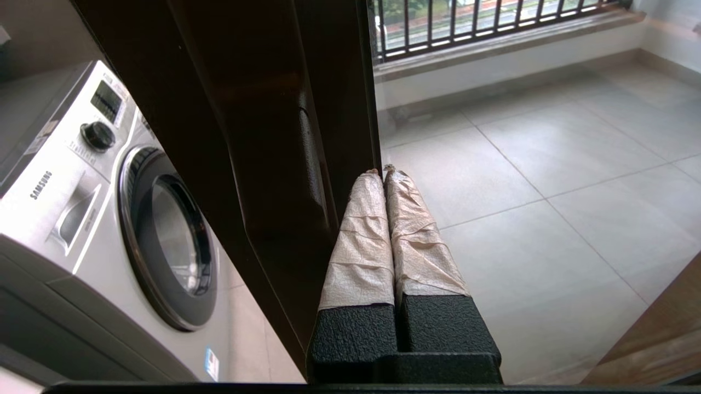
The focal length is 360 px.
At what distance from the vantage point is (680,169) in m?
1.56

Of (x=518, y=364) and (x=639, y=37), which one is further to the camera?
(x=639, y=37)

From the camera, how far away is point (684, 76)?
202.7cm

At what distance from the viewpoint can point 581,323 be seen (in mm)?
1200

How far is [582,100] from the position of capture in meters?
2.02

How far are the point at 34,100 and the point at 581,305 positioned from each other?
5.464ft

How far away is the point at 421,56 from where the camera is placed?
2178mm

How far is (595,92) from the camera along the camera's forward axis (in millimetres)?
2054

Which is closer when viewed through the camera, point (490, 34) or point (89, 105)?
point (89, 105)

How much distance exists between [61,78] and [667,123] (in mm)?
2480

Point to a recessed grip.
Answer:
[309,158]

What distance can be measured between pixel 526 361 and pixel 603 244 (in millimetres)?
616

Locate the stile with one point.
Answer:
(274,137)

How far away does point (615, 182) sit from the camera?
1.58 meters

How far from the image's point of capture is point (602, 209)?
4.950 feet

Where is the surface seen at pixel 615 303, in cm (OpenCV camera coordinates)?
(92.6, 35.0, 122.5)

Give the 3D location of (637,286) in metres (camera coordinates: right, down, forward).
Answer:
(1.021, 0.295, 1.250)

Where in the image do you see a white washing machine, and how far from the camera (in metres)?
(81, 191), 0.636 metres

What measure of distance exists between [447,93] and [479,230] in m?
1.07

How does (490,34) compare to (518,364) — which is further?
(490,34)
